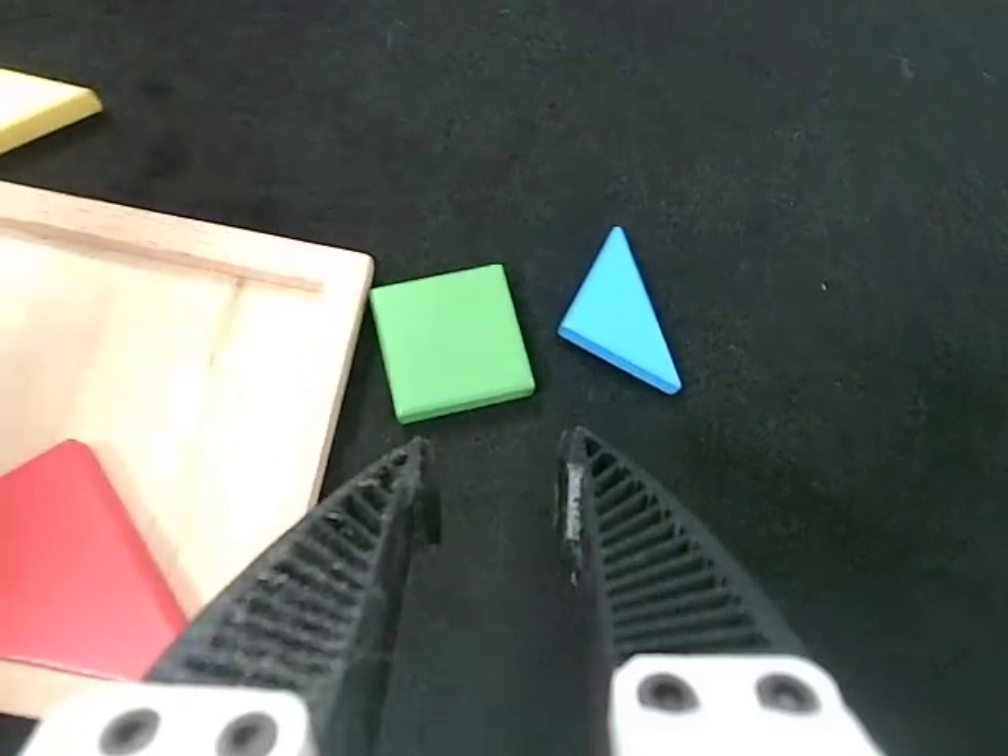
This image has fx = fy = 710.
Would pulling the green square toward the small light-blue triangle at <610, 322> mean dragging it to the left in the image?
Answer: no
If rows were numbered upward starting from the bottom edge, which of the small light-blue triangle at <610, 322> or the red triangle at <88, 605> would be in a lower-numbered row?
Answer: the red triangle
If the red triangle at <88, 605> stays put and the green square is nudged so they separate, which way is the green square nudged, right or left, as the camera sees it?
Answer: right
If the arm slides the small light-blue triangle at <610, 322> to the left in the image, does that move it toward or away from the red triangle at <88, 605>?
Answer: toward
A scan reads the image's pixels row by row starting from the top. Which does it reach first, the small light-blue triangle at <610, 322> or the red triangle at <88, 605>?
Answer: the small light-blue triangle
